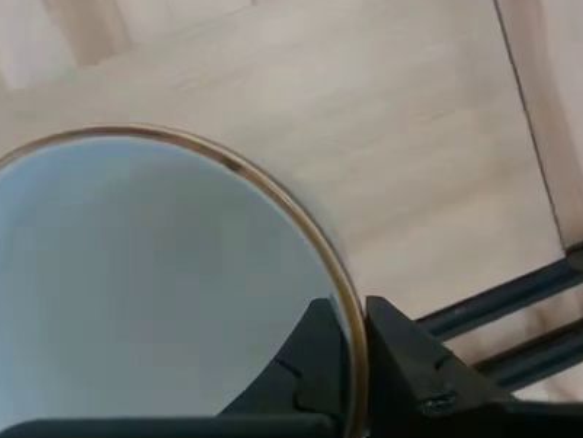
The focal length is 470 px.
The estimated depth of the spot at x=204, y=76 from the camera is 25.4 cm.
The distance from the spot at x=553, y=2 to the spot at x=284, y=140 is 21.1 cm.
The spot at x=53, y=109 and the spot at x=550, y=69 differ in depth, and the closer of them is the spot at x=53, y=109.
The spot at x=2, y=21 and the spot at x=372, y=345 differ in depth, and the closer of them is the spot at x=372, y=345.
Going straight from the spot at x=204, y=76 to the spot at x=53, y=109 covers 8.1 cm.
